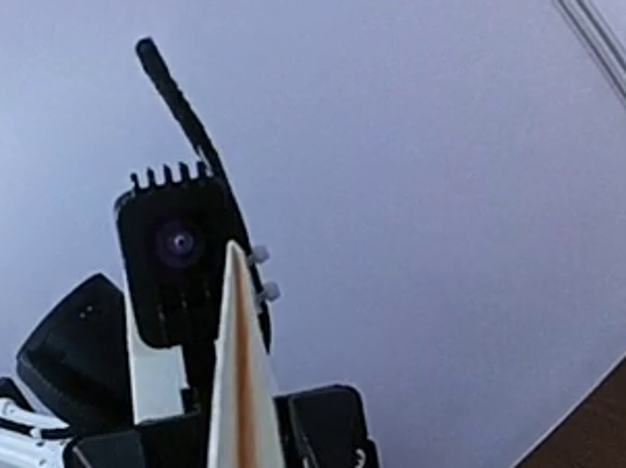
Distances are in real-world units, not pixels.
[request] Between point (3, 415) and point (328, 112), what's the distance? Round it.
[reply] around 46 cm
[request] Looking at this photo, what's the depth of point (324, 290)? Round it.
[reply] around 75 cm
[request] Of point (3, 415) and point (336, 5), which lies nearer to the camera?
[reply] point (3, 415)
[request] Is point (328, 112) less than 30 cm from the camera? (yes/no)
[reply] no
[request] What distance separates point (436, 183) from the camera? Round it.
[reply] around 78 cm
